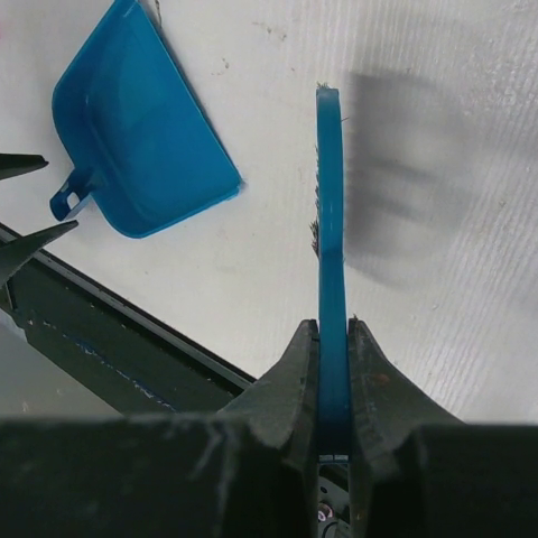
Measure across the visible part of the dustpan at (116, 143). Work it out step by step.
Physical size ~ 12.4 cm
Endpoints: (71, 64), (164, 227)
Apparent size = sqrt((164 - 71)**2 + (227 - 64)**2) = 188 px
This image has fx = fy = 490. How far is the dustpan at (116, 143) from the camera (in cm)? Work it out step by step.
Depth = focal length * physical size / apparent size = 490 * 12.4 / 188 = 32.3 cm
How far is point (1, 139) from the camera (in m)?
0.425
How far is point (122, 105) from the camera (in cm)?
32.3
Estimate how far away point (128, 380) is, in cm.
47.3
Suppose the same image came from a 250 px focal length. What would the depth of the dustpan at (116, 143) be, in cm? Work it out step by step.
Depth = focal length * physical size / apparent size = 250 * 12.4 / 188 = 16.5 cm
